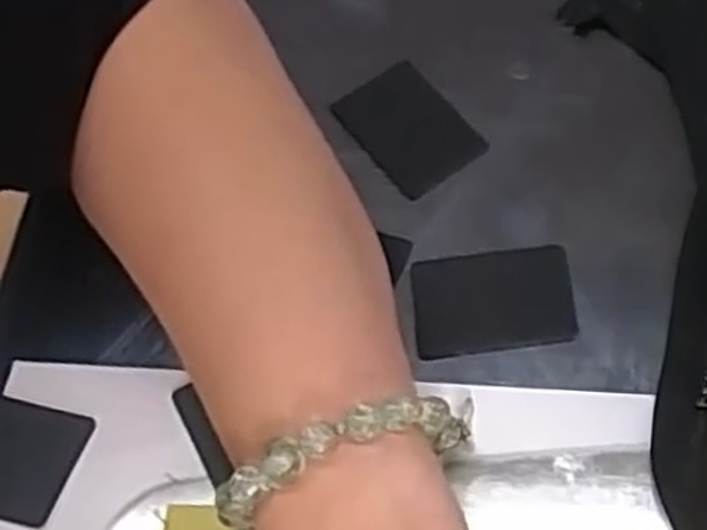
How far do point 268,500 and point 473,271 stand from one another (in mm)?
107

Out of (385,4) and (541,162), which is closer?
(541,162)

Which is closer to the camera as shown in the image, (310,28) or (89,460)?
(89,460)

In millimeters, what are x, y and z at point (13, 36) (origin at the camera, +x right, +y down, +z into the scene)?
(-88, -61, 271)

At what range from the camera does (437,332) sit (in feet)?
0.978

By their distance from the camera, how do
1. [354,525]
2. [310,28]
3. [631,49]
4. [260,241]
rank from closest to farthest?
[354,525], [260,241], [631,49], [310,28]

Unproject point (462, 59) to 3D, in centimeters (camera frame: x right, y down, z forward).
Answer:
(4.2, -7.9, 35.2)

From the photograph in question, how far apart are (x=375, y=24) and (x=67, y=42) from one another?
12.9 cm

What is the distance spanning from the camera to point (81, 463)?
0.301 meters

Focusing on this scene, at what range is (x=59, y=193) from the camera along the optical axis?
322 mm

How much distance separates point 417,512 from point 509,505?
4.7 cm

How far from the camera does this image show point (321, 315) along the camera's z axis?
0.262 meters

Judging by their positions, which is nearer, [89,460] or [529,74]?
[89,460]

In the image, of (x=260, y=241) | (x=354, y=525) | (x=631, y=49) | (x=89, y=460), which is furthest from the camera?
(x=631, y=49)

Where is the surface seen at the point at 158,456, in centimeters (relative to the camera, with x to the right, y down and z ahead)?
(-5.8, 5.9, 29.9)

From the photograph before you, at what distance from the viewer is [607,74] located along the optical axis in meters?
0.334

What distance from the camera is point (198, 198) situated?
276 mm

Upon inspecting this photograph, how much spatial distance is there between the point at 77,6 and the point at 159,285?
81 millimetres

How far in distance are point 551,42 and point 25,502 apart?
0.778 ft

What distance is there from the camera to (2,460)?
0.305 metres

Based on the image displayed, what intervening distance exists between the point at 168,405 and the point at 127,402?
1.3 centimetres

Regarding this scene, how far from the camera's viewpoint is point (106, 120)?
0.276m

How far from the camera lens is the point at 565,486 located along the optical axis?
265mm
